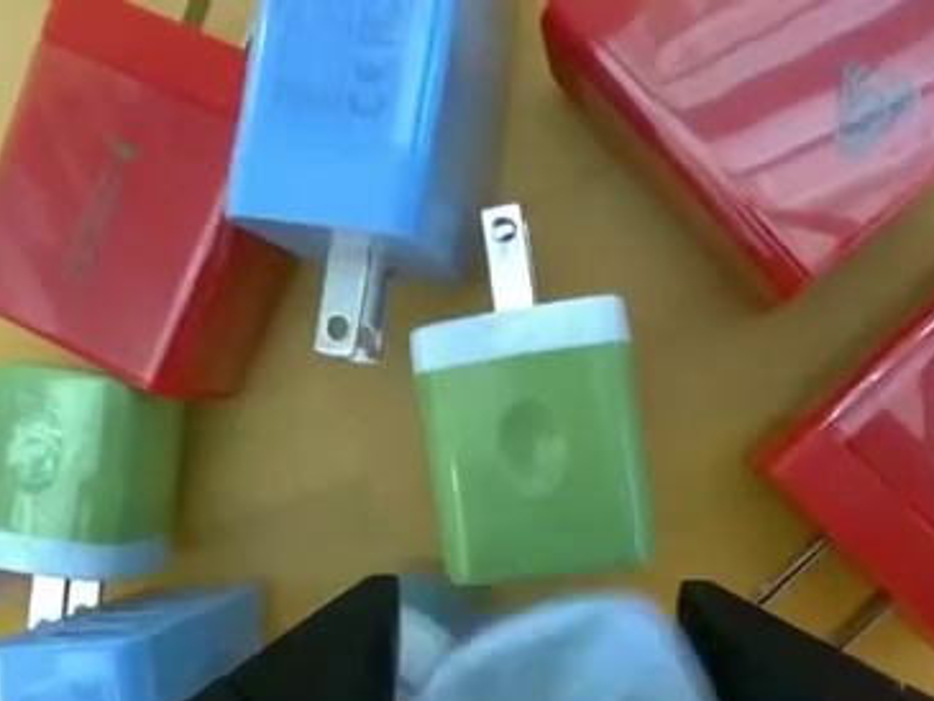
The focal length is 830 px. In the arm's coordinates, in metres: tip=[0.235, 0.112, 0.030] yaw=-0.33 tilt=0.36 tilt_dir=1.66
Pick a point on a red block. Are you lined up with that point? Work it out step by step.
Red block: pixel (106, 259)
Spot straight below the gripper: (534, 614)
Error right in the picture ≈ -0.070 m
Error up in the picture ≈ 0.052 m
Picture right, in the arm's axes = (cos(yaw), sin(yaw)) = (cos(-0.33), sin(-0.33)) = (0.946, -0.324)
Picture up, in the arm's axes = (-sin(yaw), cos(yaw)) = (0.324, 0.946)
Move = error right × picture right + error up × picture up = -0.070 × (0.946, -0.324) + 0.052 × (0.324, 0.946) = (-0.049, 0.072) m
New position = tip + move = (0.235, 0.112) + (-0.049, 0.072) = (0.186, 0.184) m
Length of the move = √((-0.049)² + 0.072²) = 0.087 m
Lined up (within 0.02 m)? 0.087 ≥ 0.02, so no
